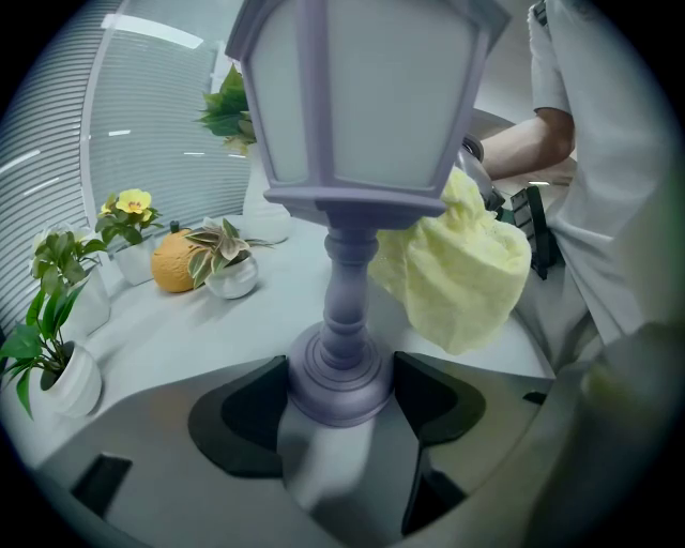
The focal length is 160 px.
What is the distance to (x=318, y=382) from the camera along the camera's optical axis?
0.078 metres

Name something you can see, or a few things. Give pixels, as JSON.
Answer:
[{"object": "cloth", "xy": [460, 273]}]

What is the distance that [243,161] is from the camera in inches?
28.92

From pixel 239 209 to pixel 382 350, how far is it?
1055 mm

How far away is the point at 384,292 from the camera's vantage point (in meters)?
0.193

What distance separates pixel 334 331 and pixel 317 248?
255 millimetres

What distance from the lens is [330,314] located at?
6.7 centimetres

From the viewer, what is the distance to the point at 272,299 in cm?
17.1

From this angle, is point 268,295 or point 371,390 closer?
point 371,390

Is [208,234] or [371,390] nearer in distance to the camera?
[371,390]

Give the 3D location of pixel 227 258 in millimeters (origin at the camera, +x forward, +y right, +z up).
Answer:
(123, -101, 15)

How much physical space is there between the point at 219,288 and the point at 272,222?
0.656 feet

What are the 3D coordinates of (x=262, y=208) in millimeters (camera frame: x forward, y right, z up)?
(282, -156, 132)

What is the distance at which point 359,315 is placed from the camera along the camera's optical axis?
2.56 inches

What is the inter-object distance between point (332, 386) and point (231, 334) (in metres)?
0.106

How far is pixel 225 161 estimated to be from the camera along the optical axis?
625mm

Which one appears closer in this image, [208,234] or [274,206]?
[208,234]

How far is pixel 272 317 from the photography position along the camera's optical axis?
0.148 metres
